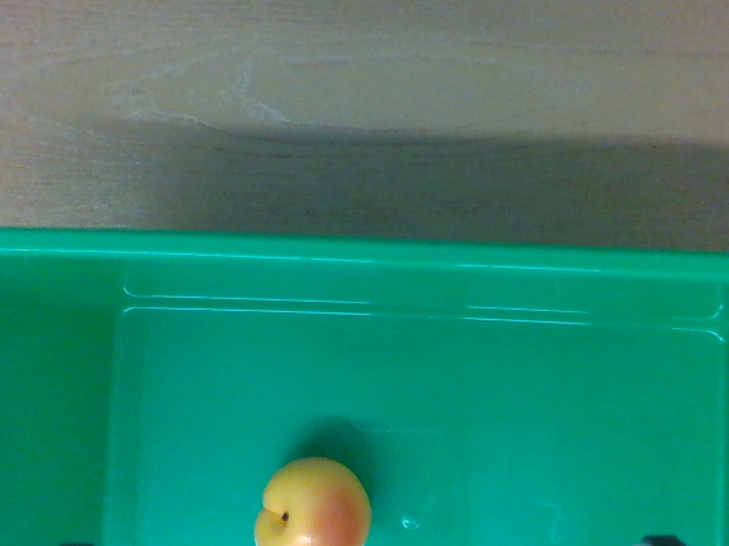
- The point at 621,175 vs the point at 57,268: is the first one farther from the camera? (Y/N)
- Y
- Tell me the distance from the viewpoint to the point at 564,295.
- 39.7 centimetres
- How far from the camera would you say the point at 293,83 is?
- 46.9 centimetres
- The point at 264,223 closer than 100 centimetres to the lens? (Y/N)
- Y
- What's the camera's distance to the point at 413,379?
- 45.6 centimetres
